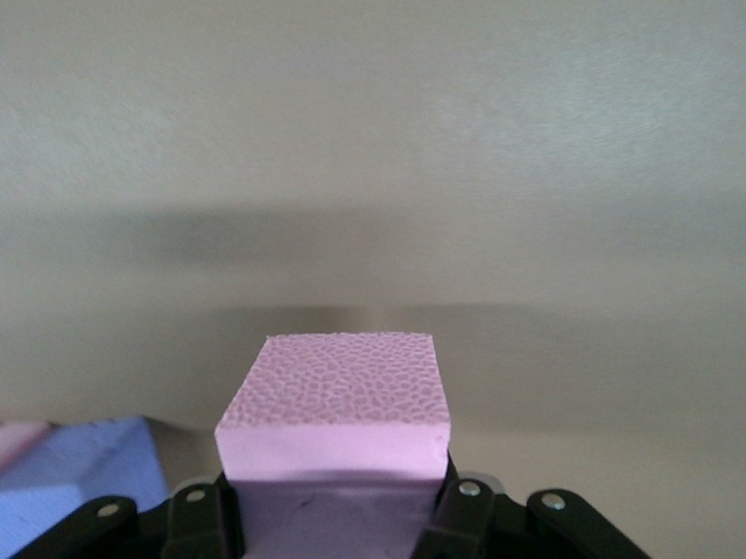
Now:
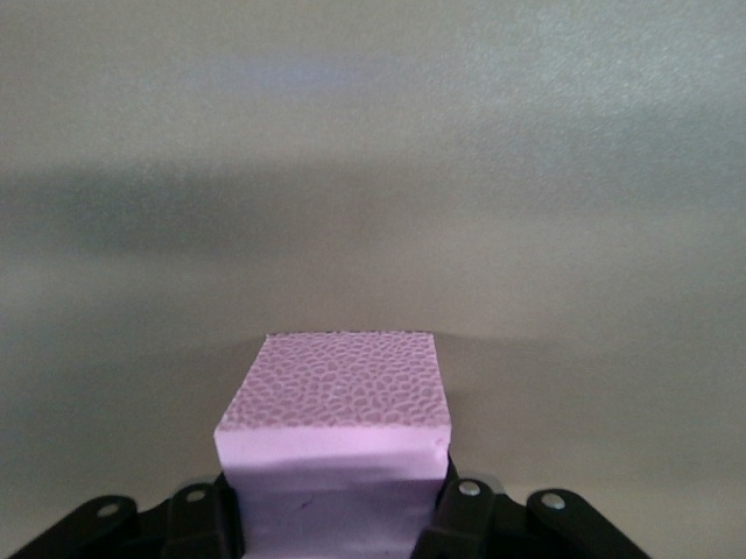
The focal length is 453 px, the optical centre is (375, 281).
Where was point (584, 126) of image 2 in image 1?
[219, 166]
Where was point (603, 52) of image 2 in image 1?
[225, 123]
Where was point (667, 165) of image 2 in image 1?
[273, 194]
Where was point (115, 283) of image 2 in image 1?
out of view
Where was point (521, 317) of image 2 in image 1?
[193, 286]
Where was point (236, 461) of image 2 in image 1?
moved
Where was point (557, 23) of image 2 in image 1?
[197, 104]
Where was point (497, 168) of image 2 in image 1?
[169, 188]
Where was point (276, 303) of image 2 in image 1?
[36, 265]
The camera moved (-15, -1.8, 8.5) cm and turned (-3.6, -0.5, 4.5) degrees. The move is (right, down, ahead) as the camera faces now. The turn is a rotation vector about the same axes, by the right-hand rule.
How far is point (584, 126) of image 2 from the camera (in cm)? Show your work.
Same point in image 1: (219, 166)
Lens distortion: small
With the camera's turn undone = (219, 166) rotated by (3.6, 0.5, -4.5) degrees = (211, 148)
Disparity in x = 211 - 584 = -373 px
Pixels from centre = 211 - 375 = -164 px
Depth = (focal length * move right - pixels from centre * move ahead) / disparity = (453 * (-15) - (-164) * 8.5) / (-373) = (-6795 - (-1394)) / (-373) = -5401 / (-373) = 14.5 cm
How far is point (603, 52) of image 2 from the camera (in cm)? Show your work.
Same point in image 1: (225, 123)
Lens distortion: small
With the camera's turn undone = (225, 123) rotated by (3.6, 0.5, -4.5) degrees = (213, 103)
Disparity in x = 213 - 603 = -390 px
Pixels from centre = 213 - 375 = -162 px
Depth = (focal length * move right - pixels from centre * move ahead) / disparity = (453 * (-15) - (-162) * 8.5) / (-390) = (-6795 - (-1377)) / (-390) = -5418 / (-390) = 13.9 cm
